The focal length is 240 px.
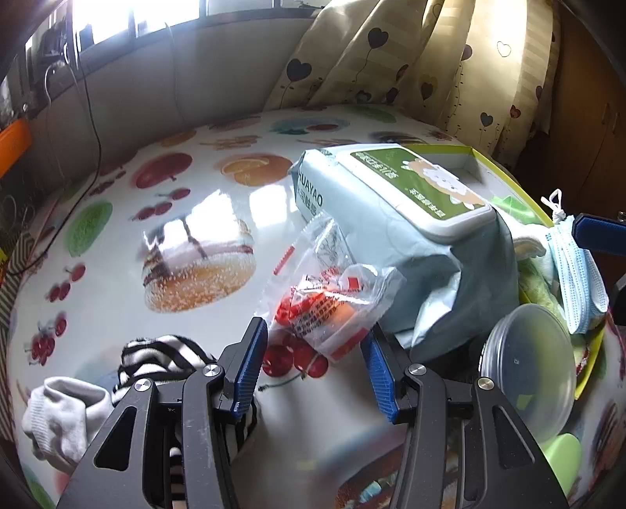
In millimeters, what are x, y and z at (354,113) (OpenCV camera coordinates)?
(78, -273, 373)

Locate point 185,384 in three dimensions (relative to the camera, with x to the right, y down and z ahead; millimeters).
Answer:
(-43, 42, 67)

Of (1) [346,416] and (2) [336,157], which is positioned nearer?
(1) [346,416]

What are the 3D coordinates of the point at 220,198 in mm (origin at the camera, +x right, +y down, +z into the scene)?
(-86, -61, 210)

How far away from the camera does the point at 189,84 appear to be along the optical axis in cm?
31.4

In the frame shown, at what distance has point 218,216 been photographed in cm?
19.4

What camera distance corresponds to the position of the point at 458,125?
578mm

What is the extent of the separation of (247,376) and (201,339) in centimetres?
6.4

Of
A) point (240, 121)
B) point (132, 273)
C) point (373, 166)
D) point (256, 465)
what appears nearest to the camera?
point (256, 465)

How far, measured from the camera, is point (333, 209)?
0.138 m

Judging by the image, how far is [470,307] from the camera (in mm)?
100

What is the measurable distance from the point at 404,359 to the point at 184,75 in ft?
1.689

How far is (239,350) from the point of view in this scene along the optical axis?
3.54 inches

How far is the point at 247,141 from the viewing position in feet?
0.948

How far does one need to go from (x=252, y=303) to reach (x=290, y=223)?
7.5 cm

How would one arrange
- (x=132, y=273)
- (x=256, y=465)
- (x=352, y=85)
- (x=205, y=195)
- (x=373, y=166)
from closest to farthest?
(x=256, y=465), (x=373, y=166), (x=132, y=273), (x=205, y=195), (x=352, y=85)

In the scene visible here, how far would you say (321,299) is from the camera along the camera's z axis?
0.368 feet

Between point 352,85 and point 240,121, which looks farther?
point 352,85

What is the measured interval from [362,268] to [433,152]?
0.216 meters

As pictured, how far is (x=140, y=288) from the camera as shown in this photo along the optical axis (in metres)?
0.148

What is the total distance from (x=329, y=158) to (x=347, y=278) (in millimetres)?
81

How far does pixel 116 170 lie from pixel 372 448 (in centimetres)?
45.8

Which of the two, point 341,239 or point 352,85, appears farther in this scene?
point 352,85
